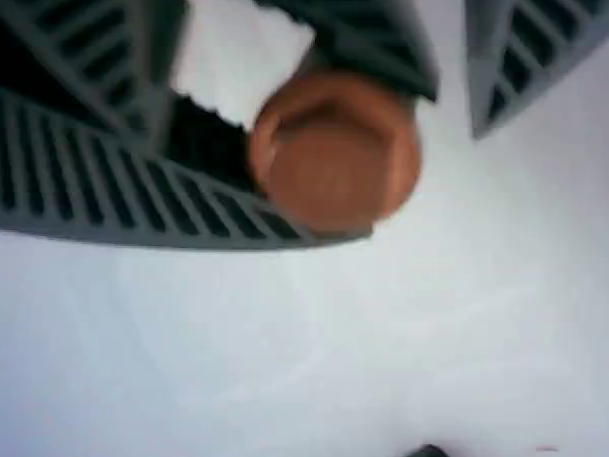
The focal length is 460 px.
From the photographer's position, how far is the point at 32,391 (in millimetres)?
203

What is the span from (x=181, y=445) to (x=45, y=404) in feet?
0.206

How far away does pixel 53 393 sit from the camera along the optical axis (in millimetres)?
205

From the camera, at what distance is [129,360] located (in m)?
0.216

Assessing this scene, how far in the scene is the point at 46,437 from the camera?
0.202 m

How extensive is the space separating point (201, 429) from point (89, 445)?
0.048 meters

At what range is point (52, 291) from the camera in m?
0.211

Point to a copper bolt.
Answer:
(334, 149)

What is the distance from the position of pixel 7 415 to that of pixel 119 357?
0.050 metres

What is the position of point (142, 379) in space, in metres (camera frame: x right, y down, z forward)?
(-0.075, 0.070, 0.216)

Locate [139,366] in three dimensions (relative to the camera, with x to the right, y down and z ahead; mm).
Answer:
(-77, 64, 216)

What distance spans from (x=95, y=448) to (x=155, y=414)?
0.028m

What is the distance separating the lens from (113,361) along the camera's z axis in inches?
8.42

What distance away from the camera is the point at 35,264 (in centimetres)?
21.1

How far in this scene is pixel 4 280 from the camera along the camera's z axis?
0.207 metres
